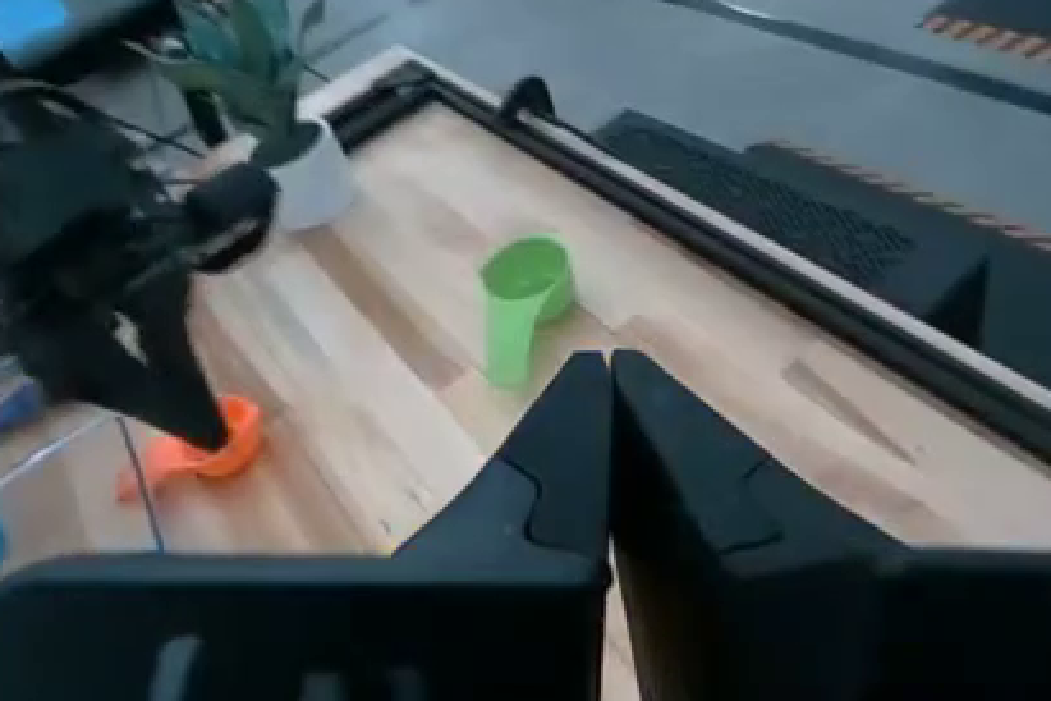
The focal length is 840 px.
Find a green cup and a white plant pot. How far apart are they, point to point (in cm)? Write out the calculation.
Green cup: at (522, 272), depth ~ 66.6 cm
White plant pot: at (313, 180), depth ~ 82.9 cm
Offset across the image ~ 22.6 cm
Depth offset = 82.9 - 66.6 = 16.3 cm
Distance = sqrt(offset across the image**2 + depth offset**2) = sqrt(22.6**2 + 16.3**2) = 27.9 cm
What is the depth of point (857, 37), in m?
2.634
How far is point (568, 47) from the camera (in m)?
3.112
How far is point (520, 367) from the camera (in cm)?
60.0
